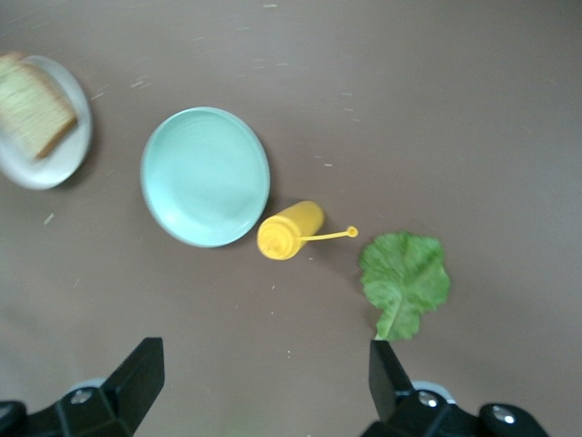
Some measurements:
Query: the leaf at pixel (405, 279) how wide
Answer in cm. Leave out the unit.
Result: 10.7
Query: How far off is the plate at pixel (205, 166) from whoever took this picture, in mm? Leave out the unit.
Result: 524
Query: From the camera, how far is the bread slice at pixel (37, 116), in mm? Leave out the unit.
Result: 555
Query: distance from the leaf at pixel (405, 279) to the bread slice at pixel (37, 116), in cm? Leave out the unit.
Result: 61.6
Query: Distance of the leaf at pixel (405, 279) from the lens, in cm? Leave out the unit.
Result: 47.6
